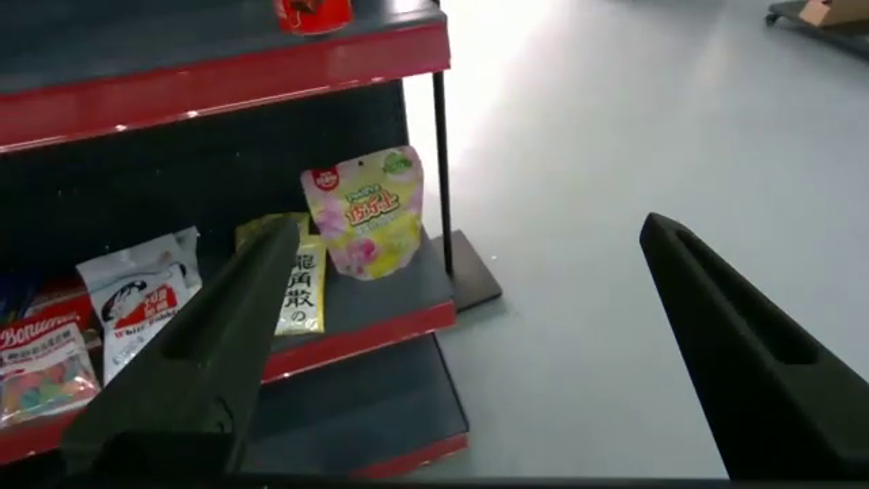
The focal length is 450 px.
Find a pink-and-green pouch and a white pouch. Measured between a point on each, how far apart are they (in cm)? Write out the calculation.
Pink-and-green pouch: pixel (364, 209), depth: about 65.9 cm
White pouch: pixel (136, 291), depth: about 67.9 cm
Offset across the image: about 37.3 cm
Depth offset = 67.9 - 65.9 = 2.0 cm
Distance = sqrt(offset across the image^2 + depth offset^2) = sqrt(37.3^2 + 2.0^2) = 37.4 cm
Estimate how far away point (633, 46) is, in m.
2.506
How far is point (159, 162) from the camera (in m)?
0.719
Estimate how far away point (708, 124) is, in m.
2.017
